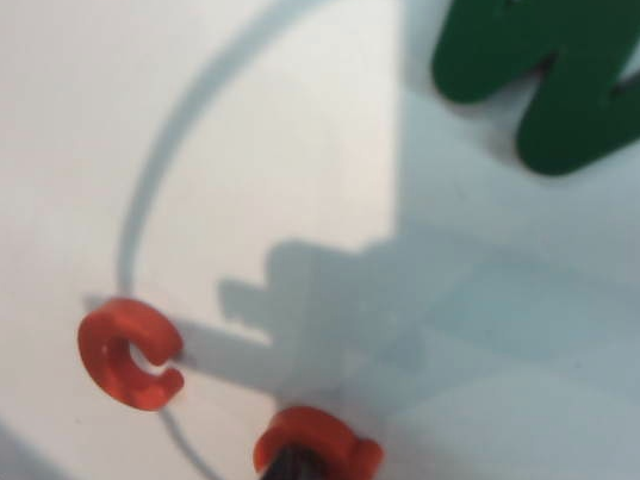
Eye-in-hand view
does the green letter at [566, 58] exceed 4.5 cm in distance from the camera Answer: yep
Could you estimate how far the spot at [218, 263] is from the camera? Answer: approx. 9.4 cm
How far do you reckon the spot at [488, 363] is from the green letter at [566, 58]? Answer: approx. 4.4 cm
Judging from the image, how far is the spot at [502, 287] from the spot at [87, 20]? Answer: approx. 7.3 cm
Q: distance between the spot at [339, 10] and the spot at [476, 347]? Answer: approx. 5.1 cm
